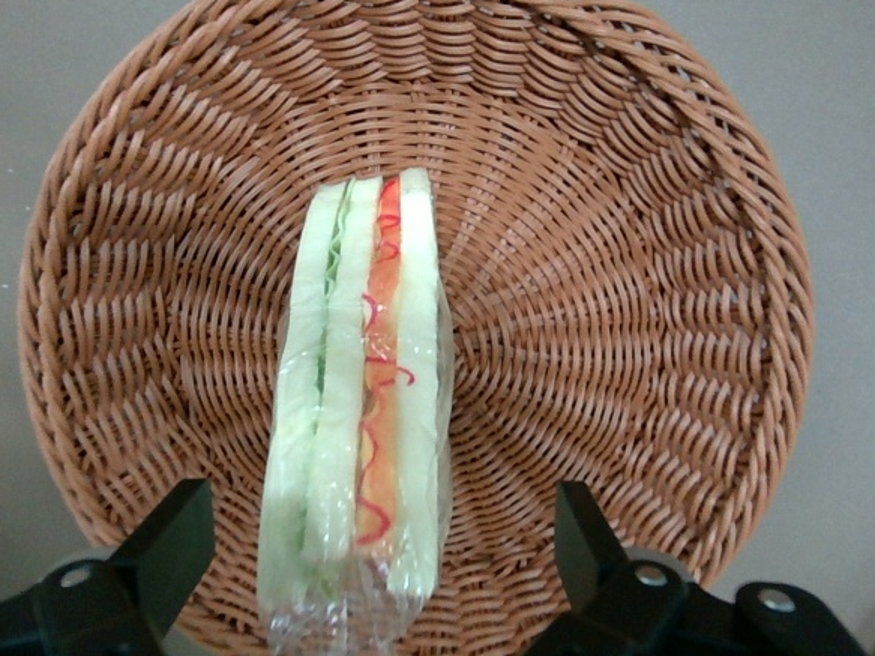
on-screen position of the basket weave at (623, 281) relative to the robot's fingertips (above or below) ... Above
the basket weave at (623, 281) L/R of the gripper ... Right
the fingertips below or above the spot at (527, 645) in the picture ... Above
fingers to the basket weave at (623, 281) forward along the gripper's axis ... 3.7 in
